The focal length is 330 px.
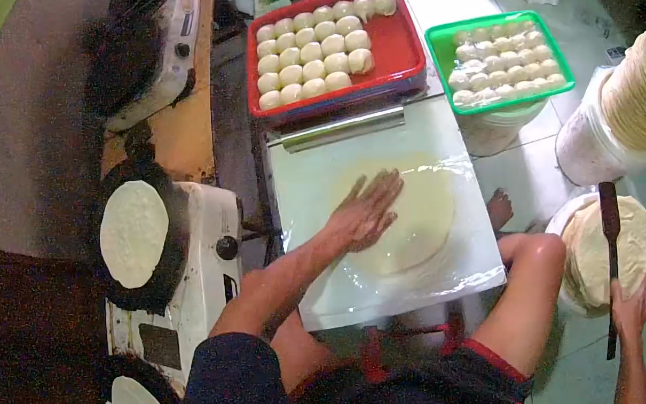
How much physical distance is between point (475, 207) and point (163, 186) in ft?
2.118

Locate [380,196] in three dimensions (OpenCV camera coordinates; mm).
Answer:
(108, -9, 610)

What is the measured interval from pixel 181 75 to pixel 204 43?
14.8 centimetres

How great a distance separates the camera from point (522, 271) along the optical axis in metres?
0.507

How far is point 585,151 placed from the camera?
2.398ft

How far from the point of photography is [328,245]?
1.740 feet

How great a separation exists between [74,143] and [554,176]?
148.3 centimetres

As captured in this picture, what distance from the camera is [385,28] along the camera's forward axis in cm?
61.3

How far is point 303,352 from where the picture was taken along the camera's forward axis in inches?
22.05

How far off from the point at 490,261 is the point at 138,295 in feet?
2.359

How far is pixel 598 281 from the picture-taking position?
0.475 metres

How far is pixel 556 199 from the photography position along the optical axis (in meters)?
0.927

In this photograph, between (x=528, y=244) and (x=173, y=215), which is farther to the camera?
(x=173, y=215)

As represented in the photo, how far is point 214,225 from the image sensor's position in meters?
0.643

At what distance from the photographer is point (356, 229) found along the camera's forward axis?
1.913 ft

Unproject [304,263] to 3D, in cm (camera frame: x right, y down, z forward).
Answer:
(-2.7, 8.8, 46.6)

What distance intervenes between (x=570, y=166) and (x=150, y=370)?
134.7 centimetres

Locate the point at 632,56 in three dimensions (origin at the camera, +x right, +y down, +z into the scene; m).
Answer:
(0.675, -0.302, 0.423)

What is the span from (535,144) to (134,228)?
48.44 inches
